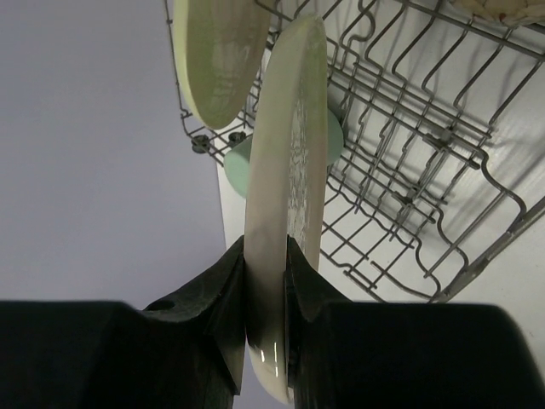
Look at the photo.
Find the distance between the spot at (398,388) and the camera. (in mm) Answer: 29
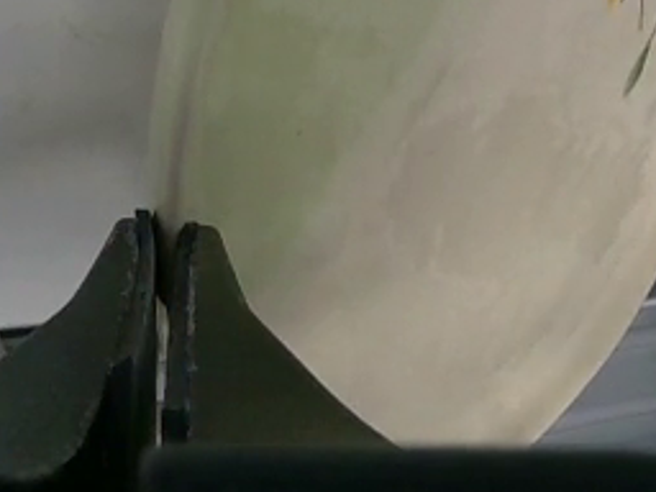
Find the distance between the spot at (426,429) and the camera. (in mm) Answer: 260
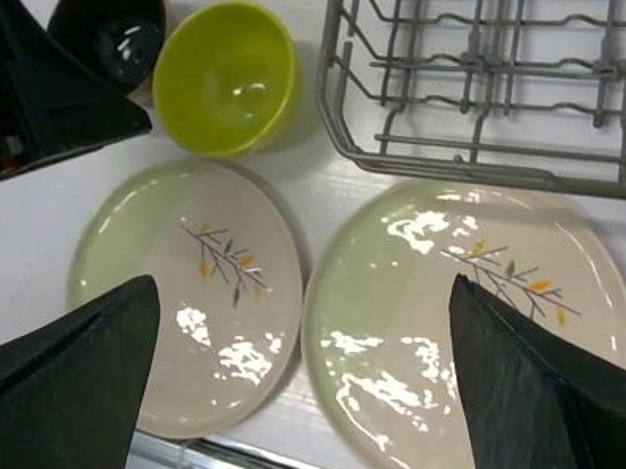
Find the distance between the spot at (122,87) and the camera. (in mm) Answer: 516
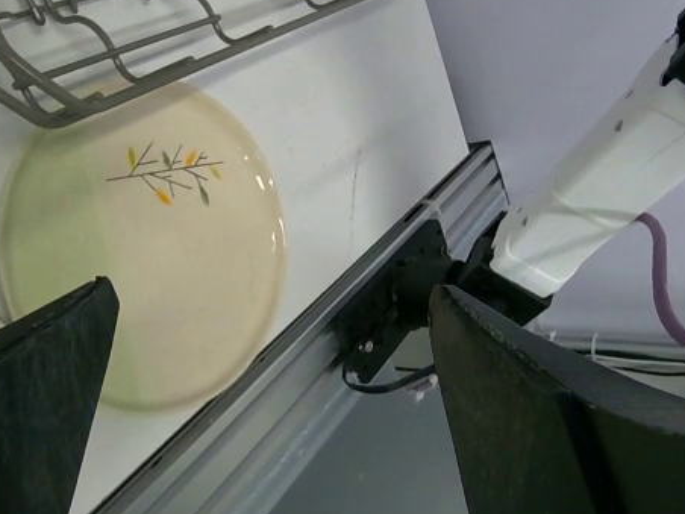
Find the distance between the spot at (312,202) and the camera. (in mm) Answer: 500
